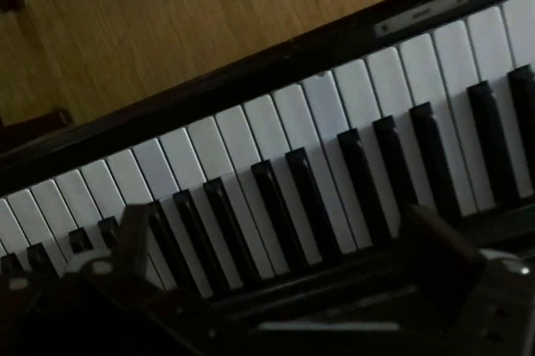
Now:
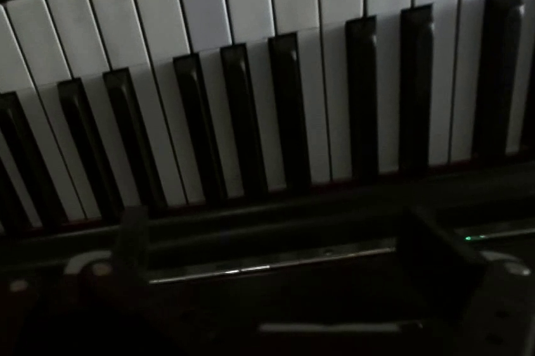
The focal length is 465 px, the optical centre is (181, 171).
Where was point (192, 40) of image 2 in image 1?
[152, 191]
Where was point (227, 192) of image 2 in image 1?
[200, 294]
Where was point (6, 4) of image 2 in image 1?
[30, 187]
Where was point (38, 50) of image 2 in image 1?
[54, 213]
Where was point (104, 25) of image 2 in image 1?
[94, 191]
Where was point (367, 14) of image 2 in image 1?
[263, 159]
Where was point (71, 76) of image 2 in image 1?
[77, 227]
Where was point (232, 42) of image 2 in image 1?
[179, 189]
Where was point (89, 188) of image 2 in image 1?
hidden
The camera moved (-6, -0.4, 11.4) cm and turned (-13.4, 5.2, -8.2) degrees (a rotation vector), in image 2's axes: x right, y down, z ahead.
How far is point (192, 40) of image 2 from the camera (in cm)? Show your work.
Match in image 1: (152, 191)
Lens distortion: small
With the camera's turn undone = (152, 191) rotated by (13.4, -5.2, 8.2) degrees = (114, 73)
Parallax in x = 114 - 192 = -78 px
Pixels from centre = 114 - 181 = -67 px
Depth = (focal length · move right - pixels from centre · move ahead) / parallax = (465 · (-6) - (-67) · 11.4) / (-78) = (-2790 - (-763.8)) / (-78) = -2026.2 / (-78) = 26.0 cm
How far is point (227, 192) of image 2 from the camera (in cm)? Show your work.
Match in image 1: (200, 294)
Lens distortion: small
With the camera's turn undone = (200, 294) rotated by (13.4, -5.2, 8.2) degrees = (148, 181)
Parallax in x = 148 - 227 = -79 px
Pixels from centre = 148 - 181 = -33 px
Depth = (focal length · move right - pixels from centre · move ahead) / parallax = (465 · (-6) - (-33) · 11.4) / (-79) = (-2790 - (-376.2)) / (-79) = -2413.8 / (-79) = 30.6 cm
